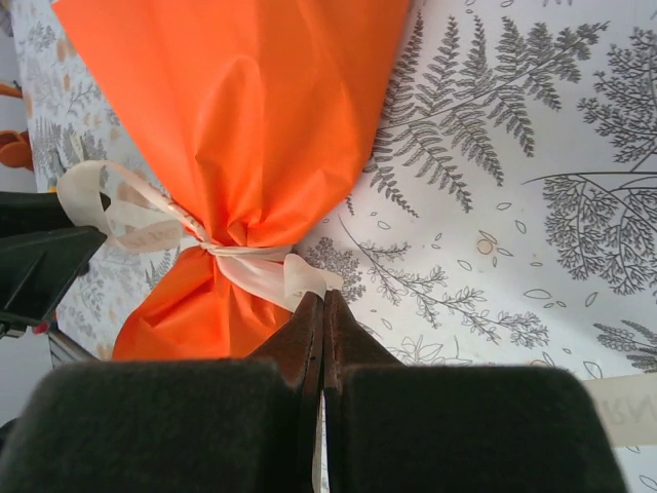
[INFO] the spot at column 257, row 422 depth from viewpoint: 1.3 in
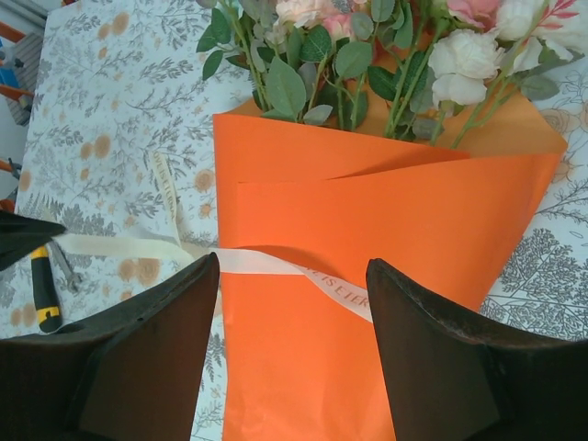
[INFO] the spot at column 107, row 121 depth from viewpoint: 22.0 in
